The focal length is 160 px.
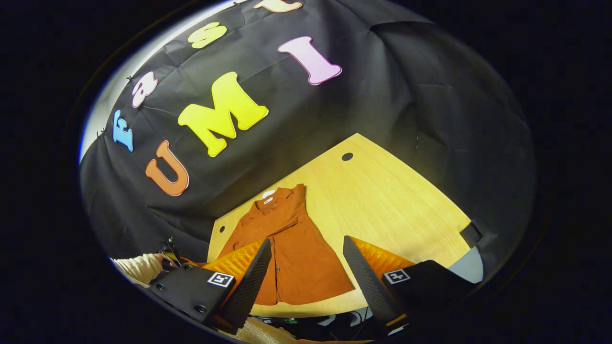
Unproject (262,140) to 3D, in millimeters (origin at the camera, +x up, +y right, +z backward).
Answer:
(181, -202, -662)

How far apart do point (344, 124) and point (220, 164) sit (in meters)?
0.654

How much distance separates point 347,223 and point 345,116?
543mm

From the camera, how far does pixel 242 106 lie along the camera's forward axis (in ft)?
1.756

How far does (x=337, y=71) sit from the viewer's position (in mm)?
504

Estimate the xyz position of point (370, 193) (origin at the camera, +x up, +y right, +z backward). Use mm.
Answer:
(-66, 206, -465)

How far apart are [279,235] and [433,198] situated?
53.9 cm

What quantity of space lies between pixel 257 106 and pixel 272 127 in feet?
0.421

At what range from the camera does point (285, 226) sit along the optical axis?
54.2cm

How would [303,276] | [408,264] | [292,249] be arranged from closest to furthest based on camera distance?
[408,264]
[303,276]
[292,249]

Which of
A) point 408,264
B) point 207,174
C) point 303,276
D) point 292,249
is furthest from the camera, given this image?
point 207,174

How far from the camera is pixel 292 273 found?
15.11 inches

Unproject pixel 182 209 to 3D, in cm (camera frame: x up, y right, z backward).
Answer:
(-26.1, -83.7, -76.1)

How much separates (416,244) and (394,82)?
2.567 ft

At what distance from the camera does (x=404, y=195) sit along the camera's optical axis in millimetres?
381

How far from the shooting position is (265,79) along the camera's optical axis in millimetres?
485

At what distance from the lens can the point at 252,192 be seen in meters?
0.852

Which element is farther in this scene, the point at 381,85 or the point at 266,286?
the point at 381,85

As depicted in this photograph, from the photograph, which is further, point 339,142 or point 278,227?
point 339,142

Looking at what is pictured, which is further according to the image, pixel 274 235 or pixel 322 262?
pixel 274 235

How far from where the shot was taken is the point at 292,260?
0.424 m

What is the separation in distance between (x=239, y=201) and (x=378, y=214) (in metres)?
0.784

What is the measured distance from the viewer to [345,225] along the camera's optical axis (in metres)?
0.432
